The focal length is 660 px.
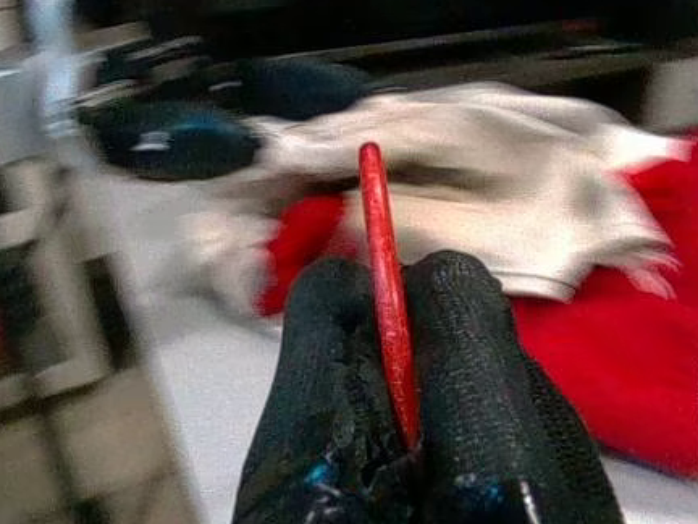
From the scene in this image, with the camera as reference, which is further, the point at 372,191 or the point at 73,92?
the point at 73,92

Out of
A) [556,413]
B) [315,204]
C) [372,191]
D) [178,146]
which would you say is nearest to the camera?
[556,413]

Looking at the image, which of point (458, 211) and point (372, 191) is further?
point (458, 211)

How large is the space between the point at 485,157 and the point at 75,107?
0.761ft

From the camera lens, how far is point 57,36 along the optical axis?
0.283 m

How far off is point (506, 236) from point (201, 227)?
0.185 meters

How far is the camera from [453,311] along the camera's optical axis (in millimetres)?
77

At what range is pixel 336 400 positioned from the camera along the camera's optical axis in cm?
6.5

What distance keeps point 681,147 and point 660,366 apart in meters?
0.265

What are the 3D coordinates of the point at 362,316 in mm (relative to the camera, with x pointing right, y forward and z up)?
(2, 80, -7)

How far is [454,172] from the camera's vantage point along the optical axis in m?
0.393

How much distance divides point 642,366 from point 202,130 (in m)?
0.229

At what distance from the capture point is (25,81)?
29.9cm

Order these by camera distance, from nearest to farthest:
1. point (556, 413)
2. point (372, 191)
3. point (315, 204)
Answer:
point (556, 413) < point (372, 191) < point (315, 204)

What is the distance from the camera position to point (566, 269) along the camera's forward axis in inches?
13.89

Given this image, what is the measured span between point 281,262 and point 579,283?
0.165m

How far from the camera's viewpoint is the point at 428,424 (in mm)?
65

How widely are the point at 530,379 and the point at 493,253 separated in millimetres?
298

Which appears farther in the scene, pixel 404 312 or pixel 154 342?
pixel 154 342

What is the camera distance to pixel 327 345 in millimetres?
73

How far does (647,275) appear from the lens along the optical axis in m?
0.362

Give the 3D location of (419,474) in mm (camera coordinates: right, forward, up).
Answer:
(7, 63, -20)

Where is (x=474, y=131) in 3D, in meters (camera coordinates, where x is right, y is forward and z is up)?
(0.076, 0.392, 0.079)
